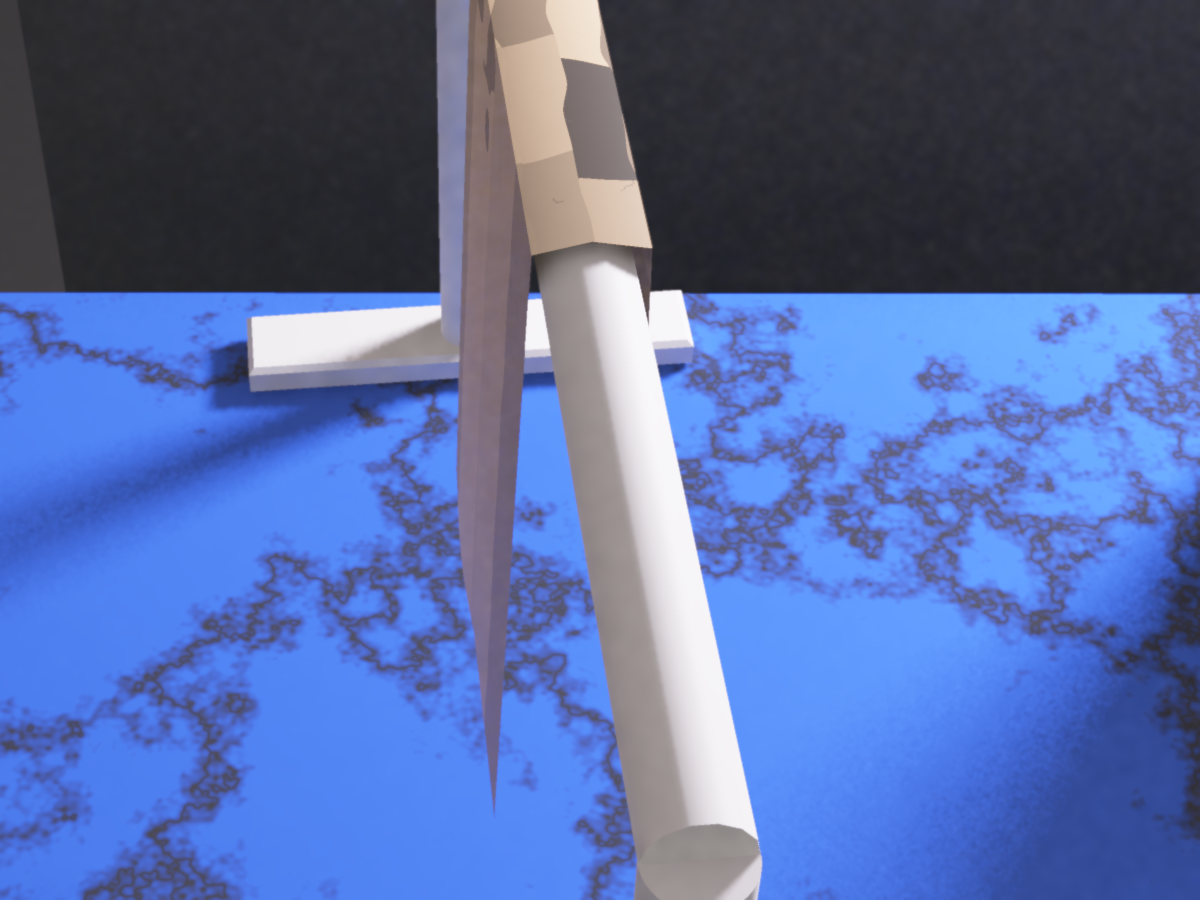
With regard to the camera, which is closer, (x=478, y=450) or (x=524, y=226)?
(x=524, y=226)

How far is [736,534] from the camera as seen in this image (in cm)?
82.0

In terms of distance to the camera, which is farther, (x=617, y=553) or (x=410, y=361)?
(x=410, y=361)

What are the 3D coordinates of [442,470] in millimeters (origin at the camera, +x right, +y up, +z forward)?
(-55, -7, 836)

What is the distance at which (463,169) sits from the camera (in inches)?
31.57

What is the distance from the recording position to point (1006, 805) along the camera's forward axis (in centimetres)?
74.6

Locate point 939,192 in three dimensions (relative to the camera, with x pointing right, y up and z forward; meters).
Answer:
(0.155, 0.117, 1.091)

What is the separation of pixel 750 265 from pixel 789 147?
0.071 meters

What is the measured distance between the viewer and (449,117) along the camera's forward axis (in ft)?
2.587

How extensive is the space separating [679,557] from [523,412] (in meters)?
0.426

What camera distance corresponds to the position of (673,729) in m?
0.406

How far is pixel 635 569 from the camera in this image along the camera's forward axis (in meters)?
0.431

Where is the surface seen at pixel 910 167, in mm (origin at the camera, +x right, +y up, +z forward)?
(140, 127, 1079)

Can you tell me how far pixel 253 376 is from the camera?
0.851 metres

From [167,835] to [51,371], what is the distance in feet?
0.688

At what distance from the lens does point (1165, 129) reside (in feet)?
3.508

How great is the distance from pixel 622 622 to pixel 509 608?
0.371 m

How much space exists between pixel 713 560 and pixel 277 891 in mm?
191

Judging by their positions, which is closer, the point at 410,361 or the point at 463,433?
the point at 463,433

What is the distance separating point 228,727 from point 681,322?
0.761 ft

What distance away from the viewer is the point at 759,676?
777 mm

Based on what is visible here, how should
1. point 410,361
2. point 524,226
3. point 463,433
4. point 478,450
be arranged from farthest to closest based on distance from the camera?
point 410,361
point 463,433
point 478,450
point 524,226

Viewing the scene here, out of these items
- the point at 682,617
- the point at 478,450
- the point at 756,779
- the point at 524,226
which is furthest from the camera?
the point at 756,779
